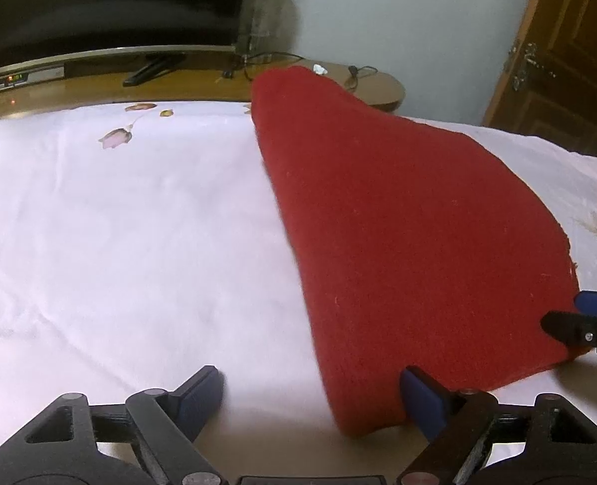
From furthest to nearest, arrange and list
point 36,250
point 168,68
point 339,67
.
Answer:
1. point 339,67
2. point 168,68
3. point 36,250

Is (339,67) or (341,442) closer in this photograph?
(341,442)

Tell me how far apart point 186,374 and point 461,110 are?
144.1 cm

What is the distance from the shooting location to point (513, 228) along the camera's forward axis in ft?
0.789

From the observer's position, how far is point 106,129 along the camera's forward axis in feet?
1.047

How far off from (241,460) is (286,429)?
24 millimetres

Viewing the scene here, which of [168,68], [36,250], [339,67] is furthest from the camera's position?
[339,67]

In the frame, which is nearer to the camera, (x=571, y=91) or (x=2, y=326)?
(x=2, y=326)

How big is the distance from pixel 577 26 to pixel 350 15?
88.1cm

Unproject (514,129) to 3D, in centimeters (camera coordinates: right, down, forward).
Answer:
(81.0, -45.3, 122.3)

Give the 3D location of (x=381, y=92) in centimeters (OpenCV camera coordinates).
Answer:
(20.8, -39.1, 90.3)

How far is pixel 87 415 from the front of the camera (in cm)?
7.4

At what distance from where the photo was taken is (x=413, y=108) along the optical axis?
4.130 feet

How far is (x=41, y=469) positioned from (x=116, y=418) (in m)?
0.034

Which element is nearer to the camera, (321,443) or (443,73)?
(321,443)

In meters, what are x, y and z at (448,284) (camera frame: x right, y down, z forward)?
(0.078, 0.020, 0.185)

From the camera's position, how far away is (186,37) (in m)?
0.703

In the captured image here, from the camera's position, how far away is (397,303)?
0.563ft

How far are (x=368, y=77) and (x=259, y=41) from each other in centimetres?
31.9

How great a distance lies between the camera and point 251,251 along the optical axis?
22.8 cm

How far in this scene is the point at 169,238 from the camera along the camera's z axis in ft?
0.734

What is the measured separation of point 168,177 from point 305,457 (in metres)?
0.219

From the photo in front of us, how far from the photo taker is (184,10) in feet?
2.172
